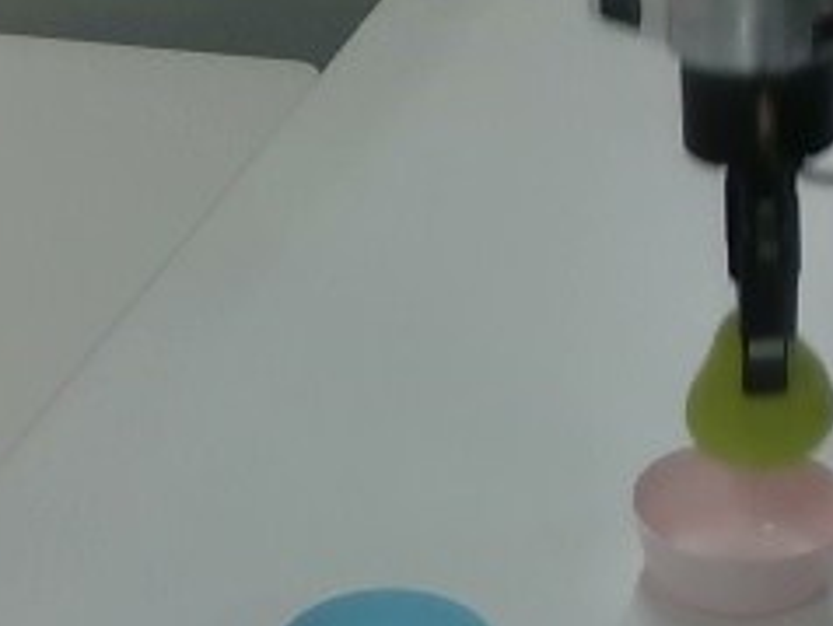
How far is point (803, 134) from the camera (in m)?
0.99
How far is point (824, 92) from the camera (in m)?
0.99
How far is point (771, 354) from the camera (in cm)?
106.0
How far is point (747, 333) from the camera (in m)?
1.03
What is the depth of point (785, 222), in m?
1.01
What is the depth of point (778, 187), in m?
1.01
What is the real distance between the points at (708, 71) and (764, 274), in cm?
9.9
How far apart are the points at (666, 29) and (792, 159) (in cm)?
8.5
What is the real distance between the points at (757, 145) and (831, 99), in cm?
4.0
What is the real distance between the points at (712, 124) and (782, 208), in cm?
5.2
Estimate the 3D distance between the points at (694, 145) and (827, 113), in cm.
6.3
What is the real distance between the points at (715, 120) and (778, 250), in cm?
6.7
